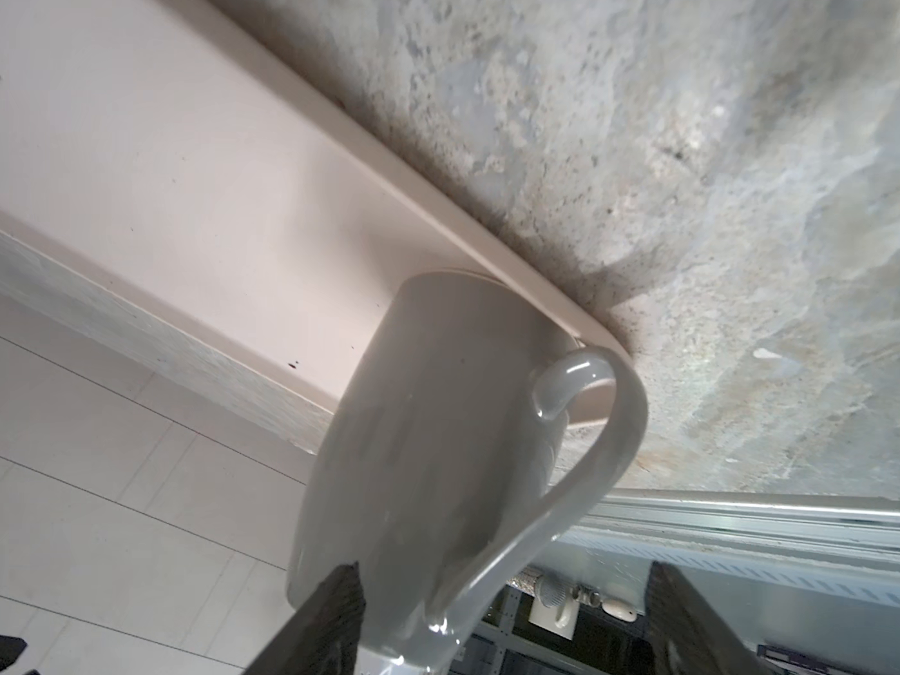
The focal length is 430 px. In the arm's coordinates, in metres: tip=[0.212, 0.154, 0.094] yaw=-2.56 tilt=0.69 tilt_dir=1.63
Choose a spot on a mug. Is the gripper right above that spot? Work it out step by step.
Mug: at (431, 503)
Going straight down, the gripper lands at: (576, 354)
Gap right in the image ≈ -0.023 m
Gap up in the image ≈ -0.012 m
Image right, in the arm's axes = (cos(yaw), sin(yaw)) = (cos(-2.56), sin(-2.56)) = (-0.836, -0.549)
Image up, in the arm's axes = (-sin(yaw), cos(yaw)) = (0.549, -0.836)
Move = gap right × image right + gap up × image up = -0.023 × (-0.836, -0.549) + (-0.012) × (0.549, -0.836) = (0.013, 0.023) m
Goal = tip + move = (0.212, 0.154) + (0.013, 0.023) = (0.225, 0.177) m
Length of the move = √(0.013² + 0.023²) = 0.026 m
Lined up (within 0.02 m)? 0.026 ≥ 0.02, so no
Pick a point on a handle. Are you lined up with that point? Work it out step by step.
Handle: at (591, 364)
Going straight down, the gripper lands at: (576, 354)
Gap right in the image ≈ 0.004 m
Gap up in the image ≈ -0.001 m
Image right, in the arm's axes = (cos(yaw), sin(yaw)) = (cos(-2.56), sin(-2.56)) = (-0.836, -0.549)
Image up, in the arm's axes = (-sin(yaw), cos(yaw)) = (0.549, -0.836)
Move = gap right × image right + gap up × image up = 0.004 × (-0.836, -0.549) + (-0.001) × (0.549, -0.836) = (-0.004, -0.001) m
Goal = tip + move = (0.212, 0.154) + (-0.004, -0.001) = (0.208, 0.153) m
Length of the move = √((-0.004)² + (-0.001)²) = 0.004 m
Lined up (within 0.02 m)? 0.004 < 0.02, so yes
